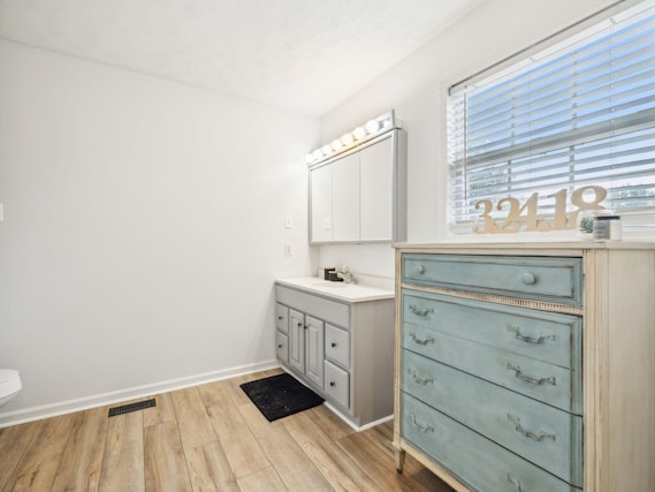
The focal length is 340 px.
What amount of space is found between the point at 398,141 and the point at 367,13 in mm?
766

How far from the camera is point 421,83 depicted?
87.9 inches

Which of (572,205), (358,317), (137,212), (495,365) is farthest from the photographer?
(137,212)

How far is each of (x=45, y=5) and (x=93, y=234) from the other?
1367 millimetres

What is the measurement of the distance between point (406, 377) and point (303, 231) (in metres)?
1.96

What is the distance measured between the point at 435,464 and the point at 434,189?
148 centimetres

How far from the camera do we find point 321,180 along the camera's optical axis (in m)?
3.12

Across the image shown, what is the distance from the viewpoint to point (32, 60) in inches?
88.9

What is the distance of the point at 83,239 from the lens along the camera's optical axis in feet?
7.90

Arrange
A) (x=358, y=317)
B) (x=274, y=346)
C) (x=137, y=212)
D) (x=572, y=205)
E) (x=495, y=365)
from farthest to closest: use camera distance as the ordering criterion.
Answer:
(x=274, y=346), (x=137, y=212), (x=358, y=317), (x=572, y=205), (x=495, y=365)

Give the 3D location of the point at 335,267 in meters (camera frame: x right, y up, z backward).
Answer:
(0.08, -0.20, -3.14)

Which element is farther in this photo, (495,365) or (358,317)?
(358,317)

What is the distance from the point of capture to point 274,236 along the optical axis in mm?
3151

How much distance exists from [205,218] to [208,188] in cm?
25

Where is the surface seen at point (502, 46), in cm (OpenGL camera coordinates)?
(91, 104, -176)

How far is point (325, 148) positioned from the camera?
3032 millimetres

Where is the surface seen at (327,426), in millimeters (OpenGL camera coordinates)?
(1, -1124, -2107)

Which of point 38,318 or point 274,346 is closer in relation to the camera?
point 38,318

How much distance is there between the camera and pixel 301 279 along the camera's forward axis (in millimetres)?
3182

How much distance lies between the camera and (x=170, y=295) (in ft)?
8.87

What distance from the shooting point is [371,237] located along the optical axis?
8.25 ft

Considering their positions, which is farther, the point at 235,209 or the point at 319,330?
the point at 235,209

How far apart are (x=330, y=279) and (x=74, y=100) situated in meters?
2.30
